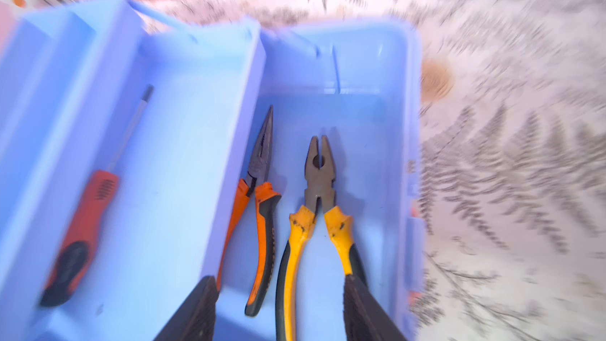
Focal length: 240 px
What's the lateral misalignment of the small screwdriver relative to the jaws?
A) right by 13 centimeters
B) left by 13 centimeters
B)
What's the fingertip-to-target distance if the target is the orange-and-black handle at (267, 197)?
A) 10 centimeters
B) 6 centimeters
A)
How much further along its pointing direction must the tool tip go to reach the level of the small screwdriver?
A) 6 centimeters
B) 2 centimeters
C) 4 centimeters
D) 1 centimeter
A)
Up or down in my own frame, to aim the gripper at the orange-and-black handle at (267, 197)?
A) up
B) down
B)
